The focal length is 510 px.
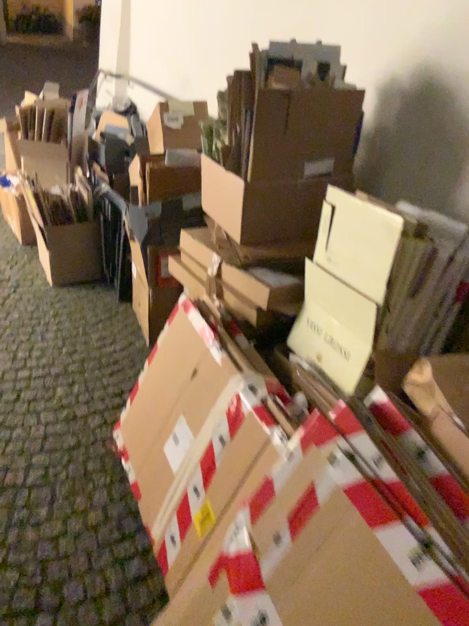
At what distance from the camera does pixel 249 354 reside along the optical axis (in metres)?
1.56

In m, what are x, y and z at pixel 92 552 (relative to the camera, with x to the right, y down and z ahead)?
(-0.40, 0.70, 1.46)

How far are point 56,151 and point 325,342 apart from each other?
2.38m

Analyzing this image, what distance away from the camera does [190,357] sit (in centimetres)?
152

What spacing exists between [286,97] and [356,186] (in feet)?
1.61

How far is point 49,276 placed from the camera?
9.37 ft

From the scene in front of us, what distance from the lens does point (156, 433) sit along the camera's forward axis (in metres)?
1.54

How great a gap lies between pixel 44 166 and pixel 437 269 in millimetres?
2657

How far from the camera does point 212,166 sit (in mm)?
1796

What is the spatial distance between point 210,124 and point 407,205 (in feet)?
2.46

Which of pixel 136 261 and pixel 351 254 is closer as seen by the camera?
pixel 351 254

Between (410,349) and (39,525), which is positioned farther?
(39,525)

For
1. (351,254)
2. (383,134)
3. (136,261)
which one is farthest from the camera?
(136,261)

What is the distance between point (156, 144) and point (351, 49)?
4.04 feet

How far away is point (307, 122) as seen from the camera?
1.47 meters

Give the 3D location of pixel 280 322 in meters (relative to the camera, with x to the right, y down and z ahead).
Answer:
(0.15, 0.05, 1.60)

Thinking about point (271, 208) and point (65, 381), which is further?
point (65, 381)

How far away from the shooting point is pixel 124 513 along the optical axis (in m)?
1.60

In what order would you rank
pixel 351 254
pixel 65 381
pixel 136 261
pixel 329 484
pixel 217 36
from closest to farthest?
pixel 329 484 < pixel 351 254 < pixel 65 381 < pixel 136 261 < pixel 217 36

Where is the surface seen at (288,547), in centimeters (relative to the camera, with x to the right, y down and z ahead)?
(8, 36, 77)

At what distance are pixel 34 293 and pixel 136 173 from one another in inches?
34.6

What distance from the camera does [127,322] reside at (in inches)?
104

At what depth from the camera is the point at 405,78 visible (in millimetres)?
1585
